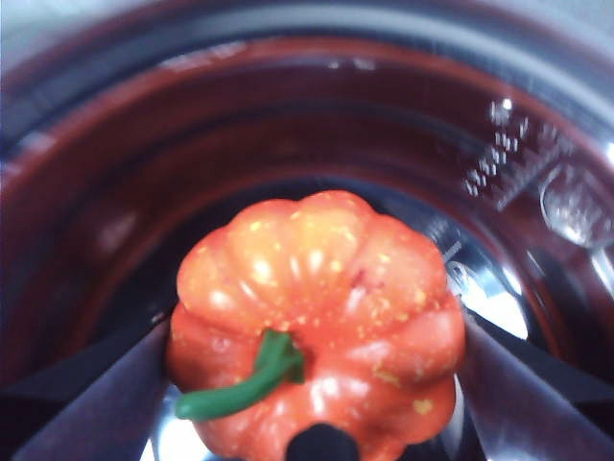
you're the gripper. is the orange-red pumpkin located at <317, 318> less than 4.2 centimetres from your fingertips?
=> yes
